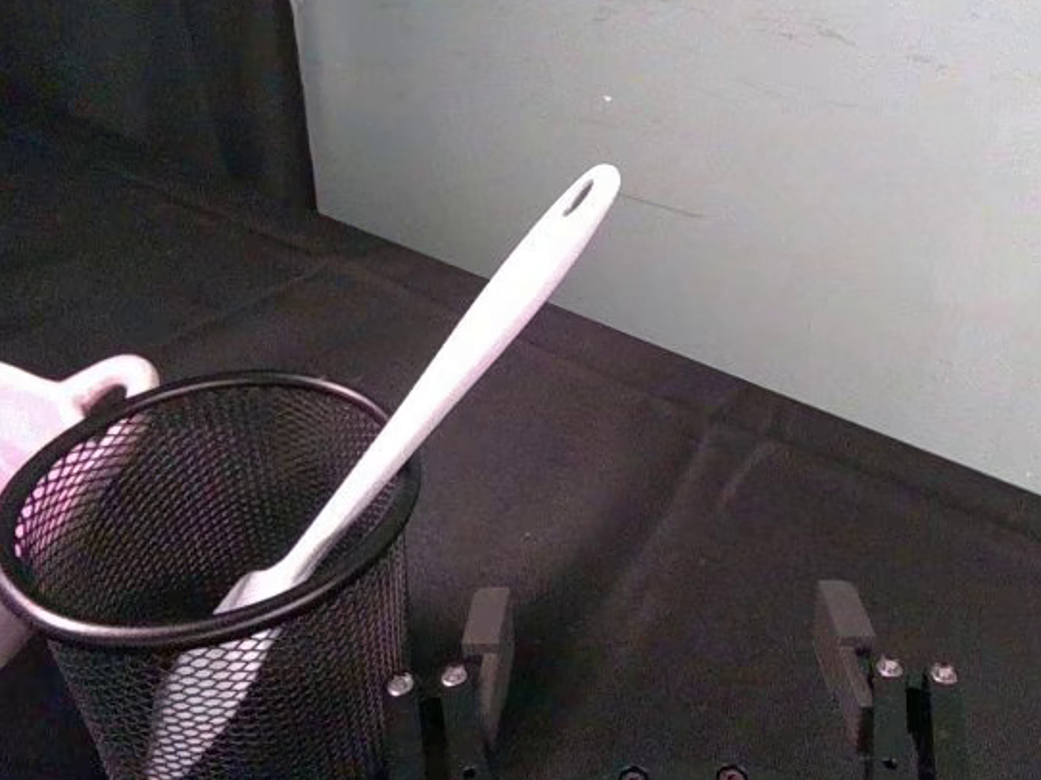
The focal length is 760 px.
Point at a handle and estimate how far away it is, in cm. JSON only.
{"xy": [529, 275], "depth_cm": 14.7}
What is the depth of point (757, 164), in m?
0.68
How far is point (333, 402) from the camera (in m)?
0.21
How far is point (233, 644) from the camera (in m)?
0.15
